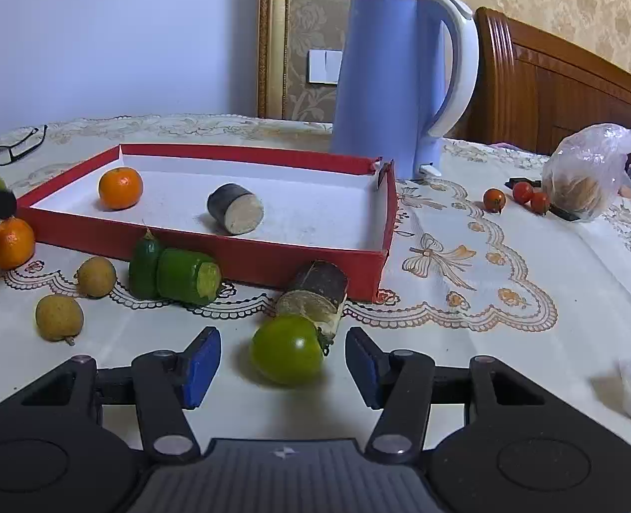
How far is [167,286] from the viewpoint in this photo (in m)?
0.208

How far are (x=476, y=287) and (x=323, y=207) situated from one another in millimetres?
158

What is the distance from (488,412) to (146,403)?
0.070 m

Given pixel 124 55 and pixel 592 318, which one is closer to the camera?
pixel 592 318

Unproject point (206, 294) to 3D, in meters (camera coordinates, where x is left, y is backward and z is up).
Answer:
(0.064, -0.214, -0.023)

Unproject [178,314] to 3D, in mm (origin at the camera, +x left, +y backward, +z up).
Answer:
(81, -211, -35)

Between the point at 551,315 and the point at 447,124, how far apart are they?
9.52 inches

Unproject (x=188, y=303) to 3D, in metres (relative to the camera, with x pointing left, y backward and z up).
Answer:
(0.078, -0.219, -0.029)

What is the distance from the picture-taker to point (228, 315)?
0.215m

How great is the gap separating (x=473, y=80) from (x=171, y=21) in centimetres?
87.2

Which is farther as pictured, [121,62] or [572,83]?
[572,83]

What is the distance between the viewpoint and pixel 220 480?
4.8 cm

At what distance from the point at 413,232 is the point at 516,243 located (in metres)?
0.107

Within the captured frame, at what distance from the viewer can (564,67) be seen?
0.917m

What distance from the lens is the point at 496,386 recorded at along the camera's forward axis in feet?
0.265

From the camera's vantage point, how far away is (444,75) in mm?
392

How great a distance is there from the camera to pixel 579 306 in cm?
23.9

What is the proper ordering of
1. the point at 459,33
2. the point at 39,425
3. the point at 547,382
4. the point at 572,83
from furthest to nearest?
the point at 572,83 > the point at 459,33 > the point at 547,382 > the point at 39,425

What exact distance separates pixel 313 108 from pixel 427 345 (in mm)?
853

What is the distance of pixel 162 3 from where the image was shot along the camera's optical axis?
2.600 ft

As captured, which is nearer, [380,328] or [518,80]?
[380,328]

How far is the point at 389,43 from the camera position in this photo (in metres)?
0.366

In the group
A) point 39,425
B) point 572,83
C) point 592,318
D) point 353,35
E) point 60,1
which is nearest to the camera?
point 39,425
